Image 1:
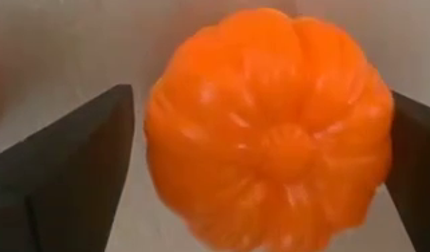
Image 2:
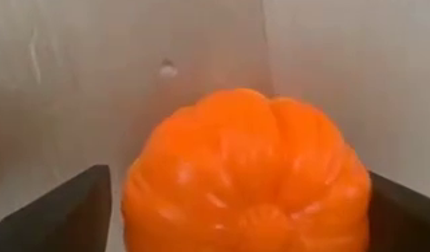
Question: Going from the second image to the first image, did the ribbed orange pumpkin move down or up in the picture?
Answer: up

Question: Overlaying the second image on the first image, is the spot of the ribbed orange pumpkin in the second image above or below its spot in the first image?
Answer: below

